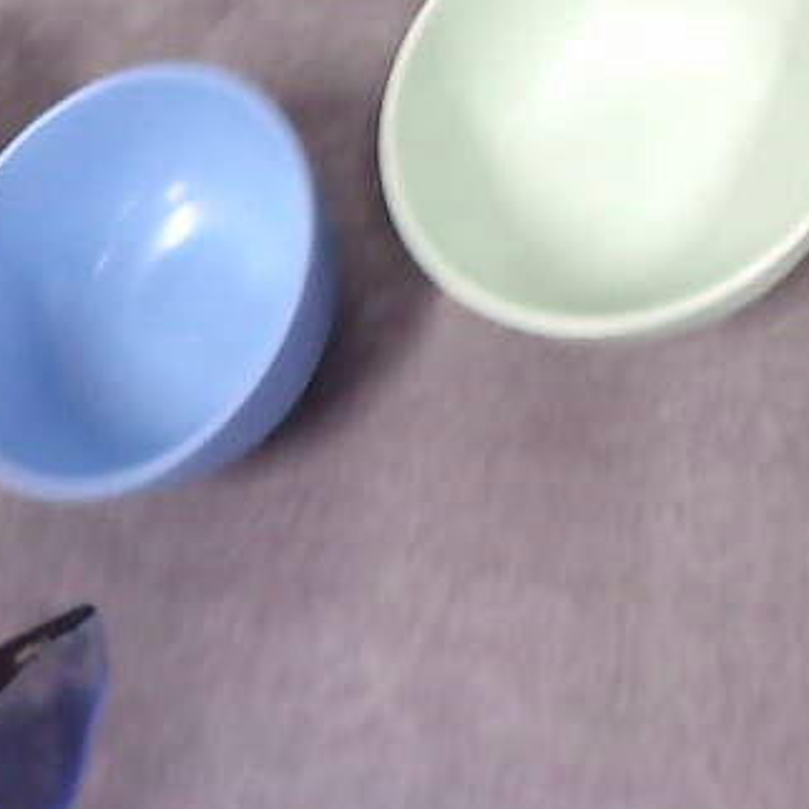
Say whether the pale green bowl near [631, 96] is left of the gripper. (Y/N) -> N.
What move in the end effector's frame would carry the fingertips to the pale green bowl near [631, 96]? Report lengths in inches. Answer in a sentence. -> Move 1.6 in to the right, 1.5 in up and 10.1 in forward.
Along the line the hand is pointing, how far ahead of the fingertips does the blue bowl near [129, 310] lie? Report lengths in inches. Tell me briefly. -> Approximately 10.8 in.
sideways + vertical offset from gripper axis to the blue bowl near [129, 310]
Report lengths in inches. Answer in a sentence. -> The gripper should go 5.2 in to the left and 1.5 in down.
